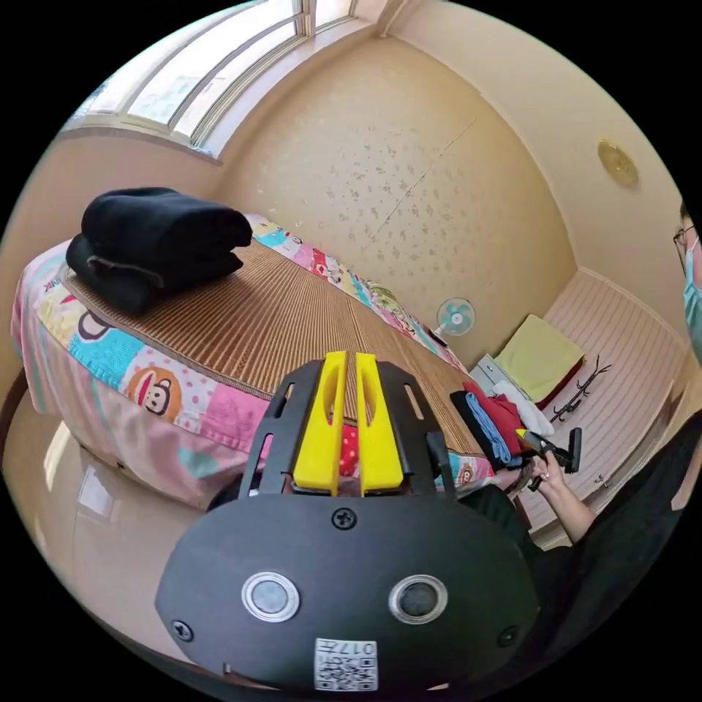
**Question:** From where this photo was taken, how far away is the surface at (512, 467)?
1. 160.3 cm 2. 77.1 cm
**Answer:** 2. 77.1 cm

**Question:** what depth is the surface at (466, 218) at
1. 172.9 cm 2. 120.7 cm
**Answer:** 1. 172.9 cm

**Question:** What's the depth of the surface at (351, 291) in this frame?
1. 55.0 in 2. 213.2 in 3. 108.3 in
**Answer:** 1. 55.0 in

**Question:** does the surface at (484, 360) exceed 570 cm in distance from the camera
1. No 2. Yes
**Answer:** 1. No

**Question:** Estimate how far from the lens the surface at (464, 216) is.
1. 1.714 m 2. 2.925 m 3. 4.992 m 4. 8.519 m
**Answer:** 1. 1.714 m

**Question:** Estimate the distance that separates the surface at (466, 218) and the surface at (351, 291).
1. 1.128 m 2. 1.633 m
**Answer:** 2. 1.633 m

